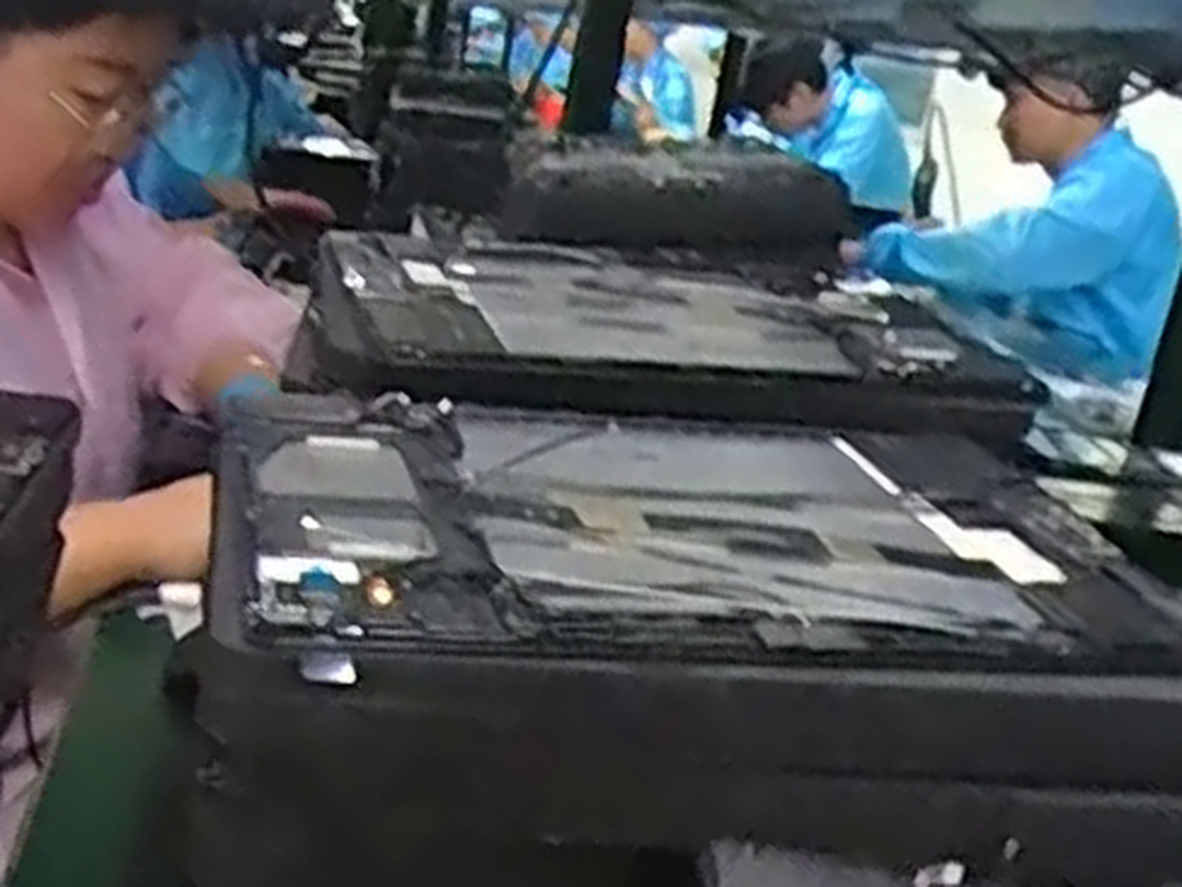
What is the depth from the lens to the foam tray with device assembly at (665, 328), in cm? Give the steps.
Opposite edges: (304, 309), (1031, 377)
Actual size across the view ≈ 27.2 cm
Apparent size = √((1031 − 304)² + (377 − 309)²) = 730 px
Focal length ≈ 1500 px
Distance from the camera = focal length × actual size / apparent size = 1500 × 27.2 / 730 = 55.9 cm
